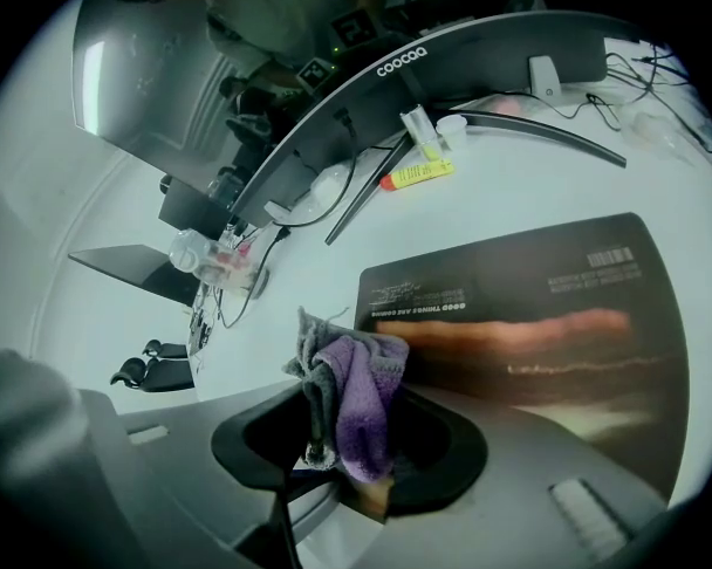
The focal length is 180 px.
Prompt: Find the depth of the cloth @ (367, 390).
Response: 75 millimetres.

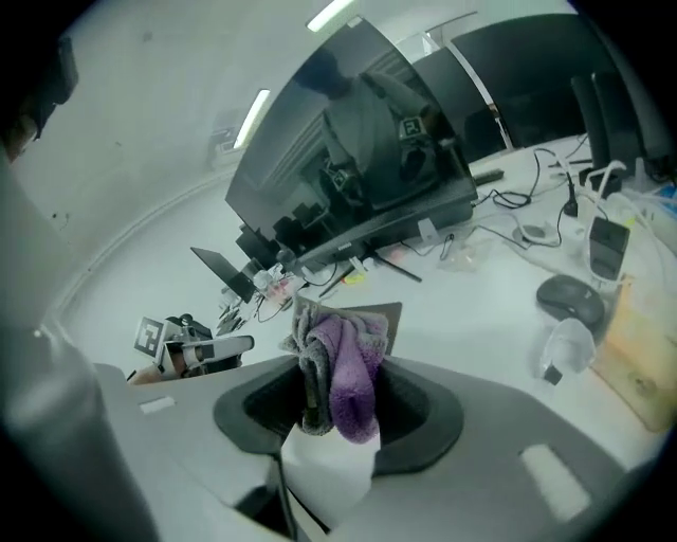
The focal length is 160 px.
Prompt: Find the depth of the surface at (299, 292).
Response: 691 millimetres.

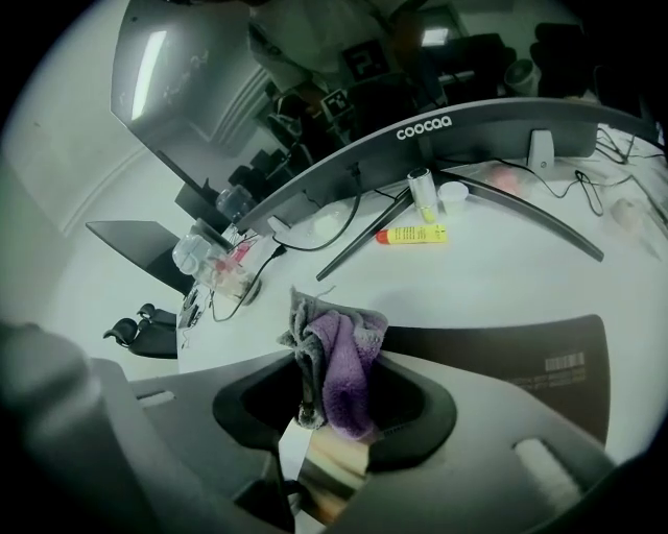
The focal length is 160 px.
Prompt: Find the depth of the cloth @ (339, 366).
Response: 78 millimetres.

